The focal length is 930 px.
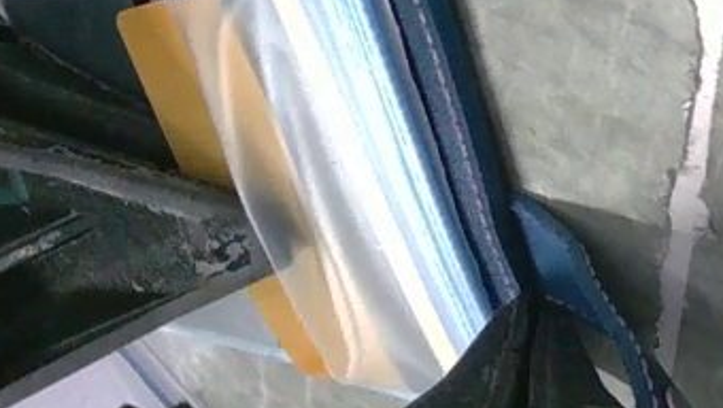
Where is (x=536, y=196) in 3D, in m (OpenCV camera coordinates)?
(0.026, -0.001, 0.133)

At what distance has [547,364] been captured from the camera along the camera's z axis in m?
0.111

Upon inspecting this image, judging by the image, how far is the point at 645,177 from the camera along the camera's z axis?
11.0cm

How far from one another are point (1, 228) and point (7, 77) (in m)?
0.031

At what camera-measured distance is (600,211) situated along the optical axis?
0.121 metres

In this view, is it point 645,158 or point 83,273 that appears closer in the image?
point 645,158

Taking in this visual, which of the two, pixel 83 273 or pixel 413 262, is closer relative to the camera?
pixel 413 262

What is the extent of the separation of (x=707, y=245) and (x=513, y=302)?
0.127 feet

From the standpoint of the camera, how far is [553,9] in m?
0.108

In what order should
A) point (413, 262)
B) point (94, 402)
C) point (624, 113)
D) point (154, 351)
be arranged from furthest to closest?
point (94, 402)
point (154, 351)
point (413, 262)
point (624, 113)

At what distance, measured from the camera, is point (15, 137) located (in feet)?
0.607

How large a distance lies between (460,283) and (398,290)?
0.020m

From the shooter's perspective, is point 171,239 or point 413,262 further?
point 171,239

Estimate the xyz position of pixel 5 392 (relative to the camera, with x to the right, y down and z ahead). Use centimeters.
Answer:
(-6.8, 3.7, 20.1)

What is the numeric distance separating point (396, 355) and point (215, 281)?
0.038 meters

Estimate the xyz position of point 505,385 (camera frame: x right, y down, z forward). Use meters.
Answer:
(0.017, 0.021, 0.105)

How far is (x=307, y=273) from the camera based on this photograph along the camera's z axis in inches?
7.38

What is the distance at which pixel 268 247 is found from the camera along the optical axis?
186 mm

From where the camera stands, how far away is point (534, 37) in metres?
0.114

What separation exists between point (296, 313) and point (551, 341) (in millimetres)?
85

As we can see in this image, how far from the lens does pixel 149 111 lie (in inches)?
7.94

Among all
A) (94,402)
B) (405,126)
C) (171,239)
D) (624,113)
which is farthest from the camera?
(94,402)

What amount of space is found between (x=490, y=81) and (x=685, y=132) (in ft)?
0.113
